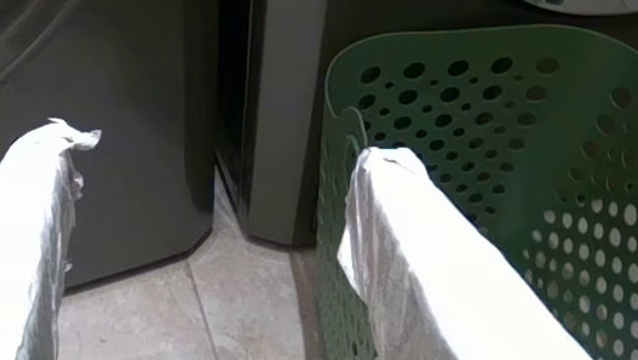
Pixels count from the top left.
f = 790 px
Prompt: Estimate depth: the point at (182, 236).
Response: About 848 mm from the camera.

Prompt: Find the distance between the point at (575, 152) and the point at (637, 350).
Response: About 183 mm.

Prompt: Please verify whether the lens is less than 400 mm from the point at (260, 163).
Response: No

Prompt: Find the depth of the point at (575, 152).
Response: 780 mm or so.

